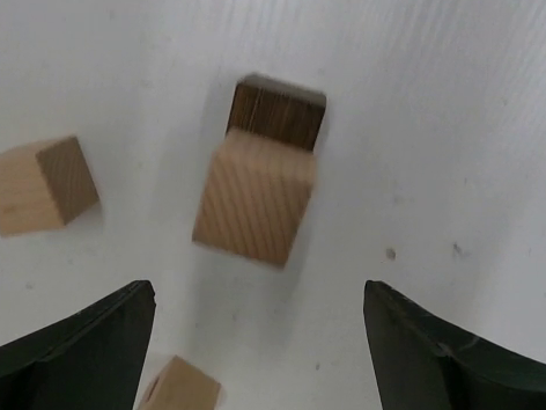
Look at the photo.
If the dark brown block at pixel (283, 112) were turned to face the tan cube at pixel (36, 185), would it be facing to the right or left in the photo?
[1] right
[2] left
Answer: [2] left
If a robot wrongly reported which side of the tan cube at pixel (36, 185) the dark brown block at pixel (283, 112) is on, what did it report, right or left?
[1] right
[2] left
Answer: [2] left
